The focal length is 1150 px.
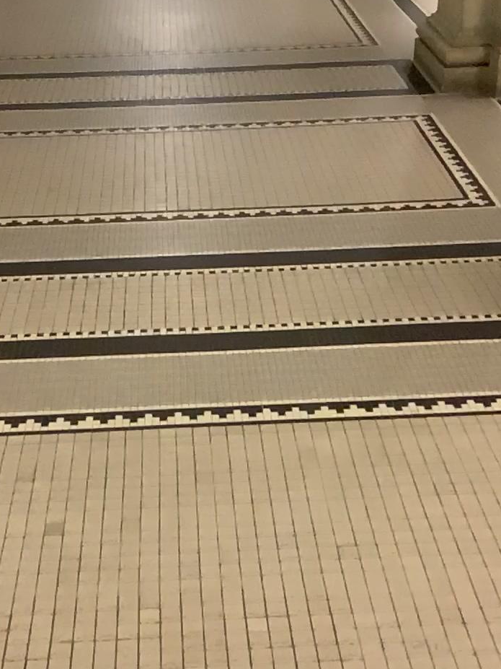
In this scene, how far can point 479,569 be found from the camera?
254 cm

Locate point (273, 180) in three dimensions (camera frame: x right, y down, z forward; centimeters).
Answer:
(10, -63, 470)

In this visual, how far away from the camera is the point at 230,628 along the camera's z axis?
7.79 ft

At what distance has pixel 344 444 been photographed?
9.82ft

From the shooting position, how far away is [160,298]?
3.78 m

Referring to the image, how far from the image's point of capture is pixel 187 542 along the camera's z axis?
8.66ft

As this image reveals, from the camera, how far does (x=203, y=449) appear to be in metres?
2.98

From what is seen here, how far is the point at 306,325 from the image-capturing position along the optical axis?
3.59m

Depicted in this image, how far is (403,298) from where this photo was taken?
3.75 m

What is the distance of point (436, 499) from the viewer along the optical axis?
2.78 m
